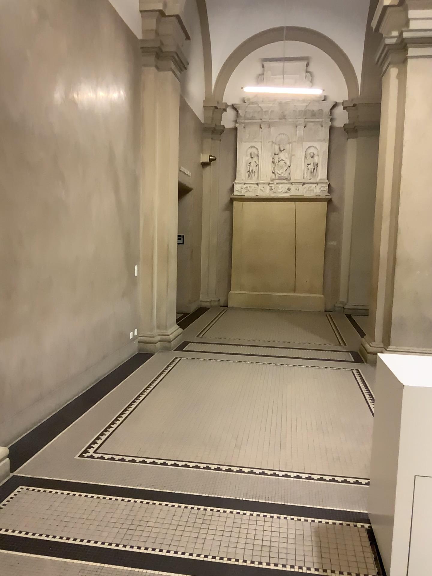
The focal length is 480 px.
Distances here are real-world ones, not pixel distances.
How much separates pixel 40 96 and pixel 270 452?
11.1 ft

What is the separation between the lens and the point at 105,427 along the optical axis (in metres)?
4.01

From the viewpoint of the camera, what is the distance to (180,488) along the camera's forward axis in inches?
122

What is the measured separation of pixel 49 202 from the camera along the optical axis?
13.5ft

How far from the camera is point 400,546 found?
2258 mm

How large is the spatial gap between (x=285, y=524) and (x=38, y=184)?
3100 millimetres

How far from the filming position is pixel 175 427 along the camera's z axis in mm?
4059

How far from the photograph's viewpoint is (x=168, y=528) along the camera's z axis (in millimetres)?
2652

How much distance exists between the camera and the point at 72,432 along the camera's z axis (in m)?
3.89

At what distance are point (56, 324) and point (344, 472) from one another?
2.72 metres

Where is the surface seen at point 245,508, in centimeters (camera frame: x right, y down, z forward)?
(18, 135, 286)

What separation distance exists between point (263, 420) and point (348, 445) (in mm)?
787

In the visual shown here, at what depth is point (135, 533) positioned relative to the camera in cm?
261

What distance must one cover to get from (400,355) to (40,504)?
2.26 m

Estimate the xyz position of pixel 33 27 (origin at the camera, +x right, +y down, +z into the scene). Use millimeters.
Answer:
(-1442, -2025, 3812)

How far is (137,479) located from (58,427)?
1.09 metres

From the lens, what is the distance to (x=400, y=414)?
215 cm

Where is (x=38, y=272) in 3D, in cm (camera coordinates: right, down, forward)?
(-147, -8, 399)
